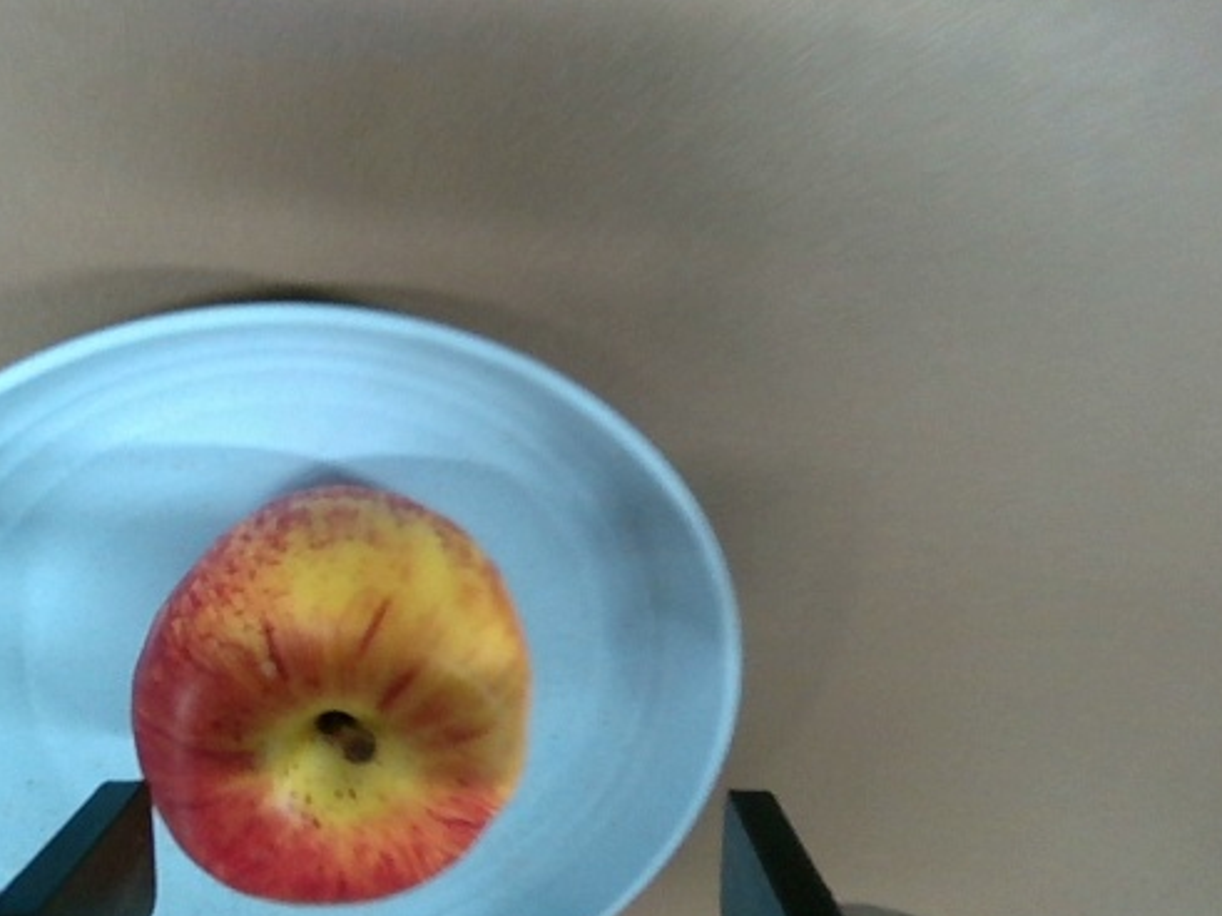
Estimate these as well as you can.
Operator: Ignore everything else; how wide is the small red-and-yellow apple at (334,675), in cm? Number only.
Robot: 7.0
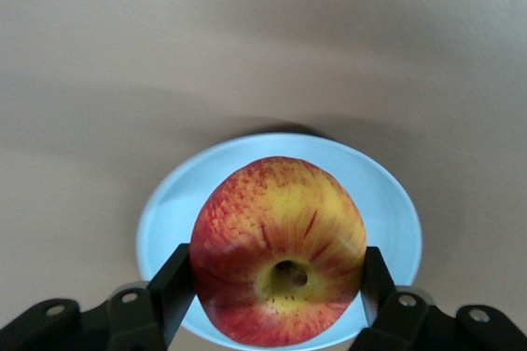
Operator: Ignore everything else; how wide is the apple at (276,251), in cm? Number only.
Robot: 6.4
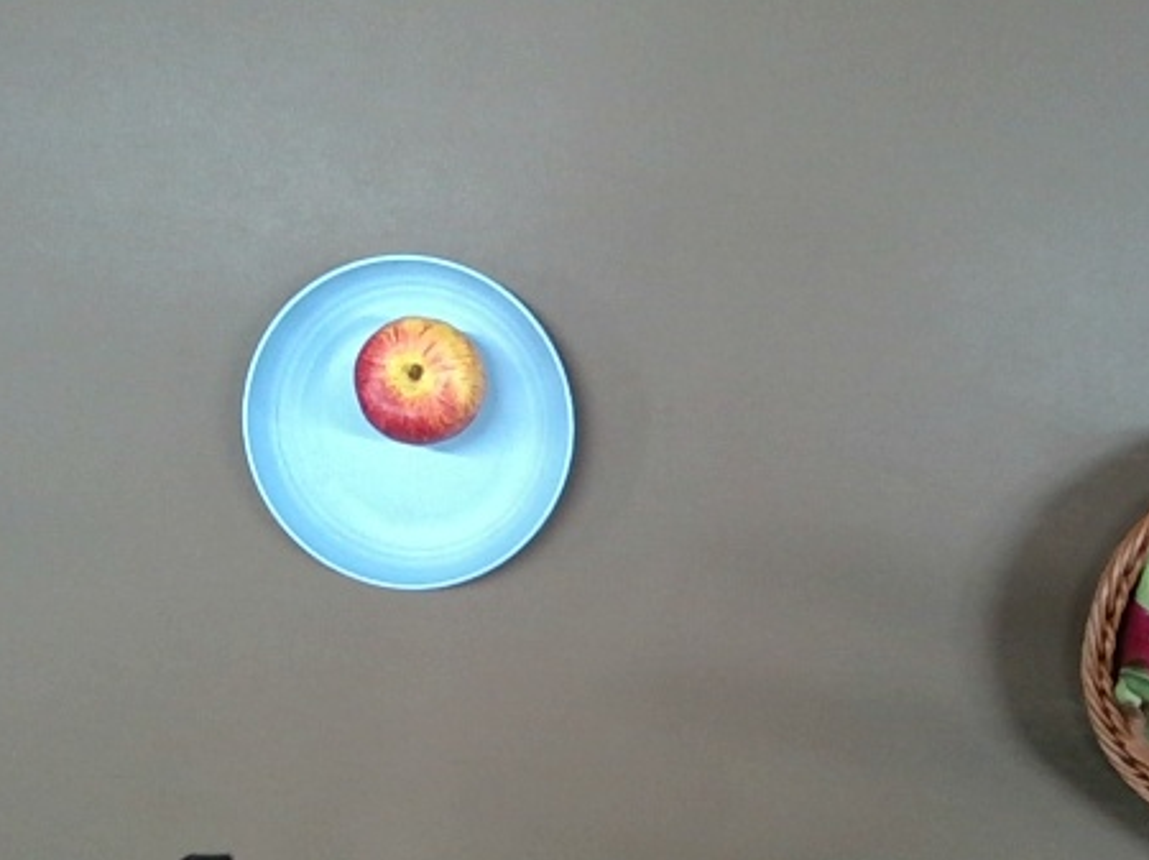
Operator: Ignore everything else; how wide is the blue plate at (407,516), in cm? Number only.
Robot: 19.7
